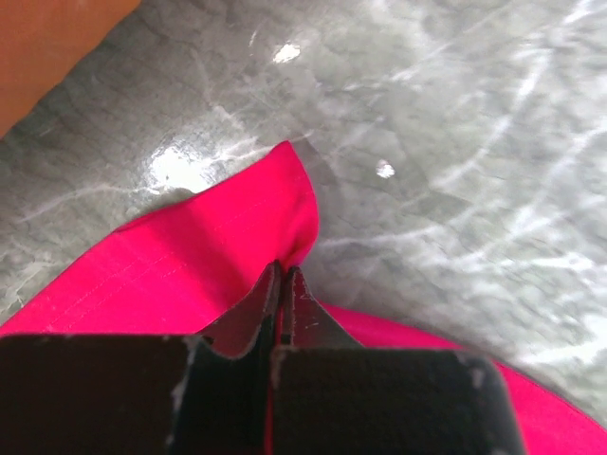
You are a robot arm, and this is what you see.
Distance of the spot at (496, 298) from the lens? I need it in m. 0.175 m.
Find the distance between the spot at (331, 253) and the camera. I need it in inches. 6.5 in.
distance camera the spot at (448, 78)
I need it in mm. 141 mm.
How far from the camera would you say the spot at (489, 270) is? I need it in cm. 17.0 cm.
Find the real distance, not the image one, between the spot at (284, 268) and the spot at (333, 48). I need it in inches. 3.4 in.
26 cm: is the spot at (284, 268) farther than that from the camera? No.
